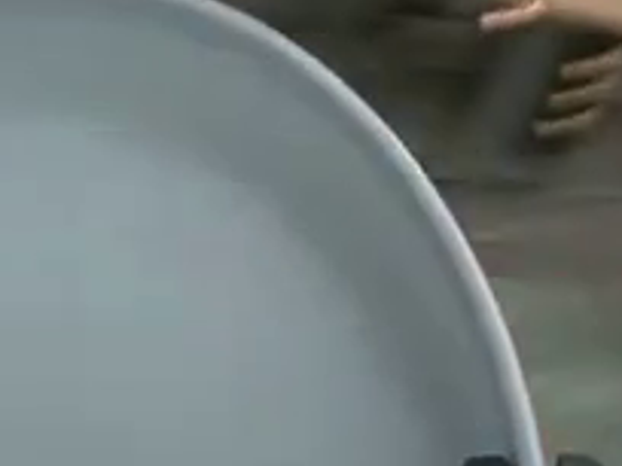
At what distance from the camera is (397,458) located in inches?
5.02

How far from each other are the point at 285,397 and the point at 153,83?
1.94 inches

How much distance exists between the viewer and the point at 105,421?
0.14 metres

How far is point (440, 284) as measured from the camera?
12.8 cm

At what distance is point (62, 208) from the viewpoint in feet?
0.49

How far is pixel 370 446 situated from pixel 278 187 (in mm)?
38

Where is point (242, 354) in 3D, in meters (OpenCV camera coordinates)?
(-0.009, 0.017, 0.138)

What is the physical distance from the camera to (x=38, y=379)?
0.14m

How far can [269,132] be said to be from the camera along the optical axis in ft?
0.47

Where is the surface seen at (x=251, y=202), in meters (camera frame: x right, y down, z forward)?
(-0.008, -0.004, 0.143)

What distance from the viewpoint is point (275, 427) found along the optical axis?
5.24 inches

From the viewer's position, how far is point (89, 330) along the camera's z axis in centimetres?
14.5

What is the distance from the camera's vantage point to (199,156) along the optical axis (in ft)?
0.48

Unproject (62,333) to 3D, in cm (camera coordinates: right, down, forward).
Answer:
(-3.4, 1.4, 14.6)
